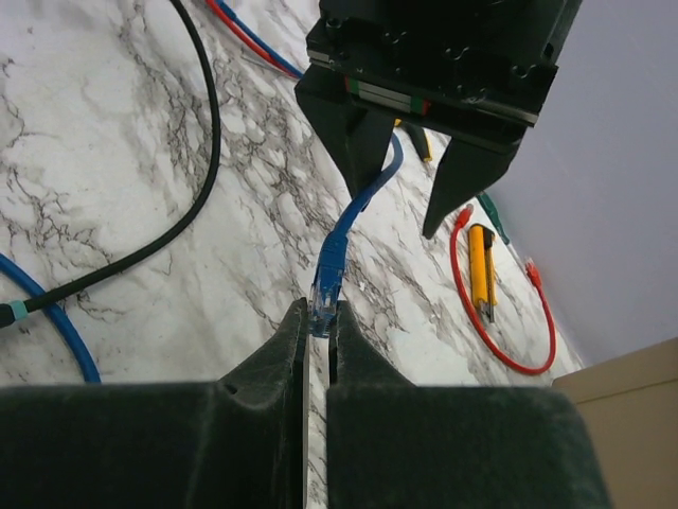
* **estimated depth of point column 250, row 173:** 32.8 centimeters
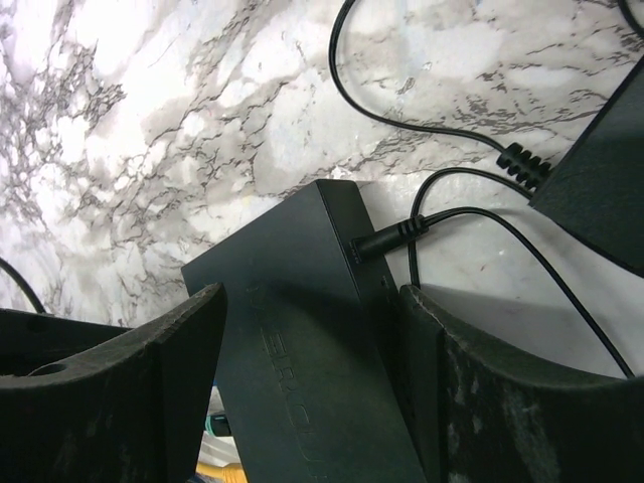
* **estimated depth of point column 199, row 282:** 18.8 centimeters
